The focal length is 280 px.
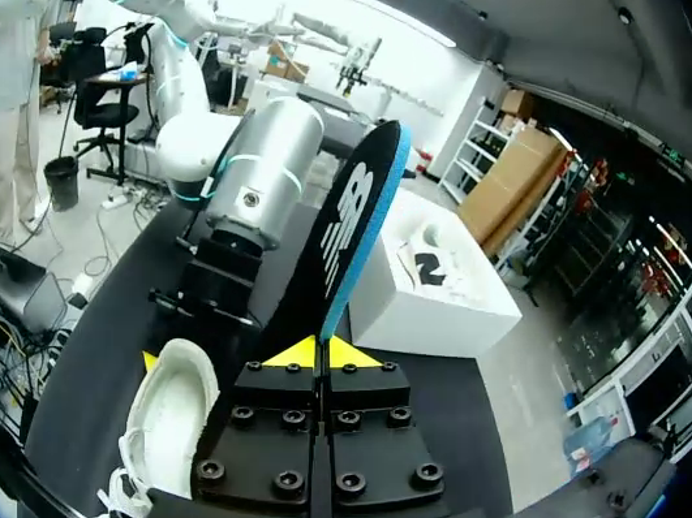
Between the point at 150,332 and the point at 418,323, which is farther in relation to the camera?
the point at 418,323

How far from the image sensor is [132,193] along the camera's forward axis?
1.409m

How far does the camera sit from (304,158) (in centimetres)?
30.9

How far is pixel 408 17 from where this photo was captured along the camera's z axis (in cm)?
307.4

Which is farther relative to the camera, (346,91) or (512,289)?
(512,289)

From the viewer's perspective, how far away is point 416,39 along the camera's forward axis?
339.1cm

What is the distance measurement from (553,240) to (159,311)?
3.765m

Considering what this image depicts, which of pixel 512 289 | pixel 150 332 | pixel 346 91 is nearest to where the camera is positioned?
pixel 150 332

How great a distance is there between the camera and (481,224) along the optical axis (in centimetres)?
311.8

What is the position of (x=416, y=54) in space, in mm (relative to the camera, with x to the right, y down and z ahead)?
(1255, -3354, 3544)

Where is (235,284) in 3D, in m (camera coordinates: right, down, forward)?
(-0.103, 0.025, 0.242)

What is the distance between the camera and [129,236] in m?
1.207

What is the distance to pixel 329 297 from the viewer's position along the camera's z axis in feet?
0.363

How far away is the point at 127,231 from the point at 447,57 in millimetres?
5069

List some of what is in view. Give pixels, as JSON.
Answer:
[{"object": "insole", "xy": [355, 218]}]

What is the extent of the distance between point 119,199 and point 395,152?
1953mm

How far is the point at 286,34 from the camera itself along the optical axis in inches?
39.98

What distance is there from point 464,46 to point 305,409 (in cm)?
536.8
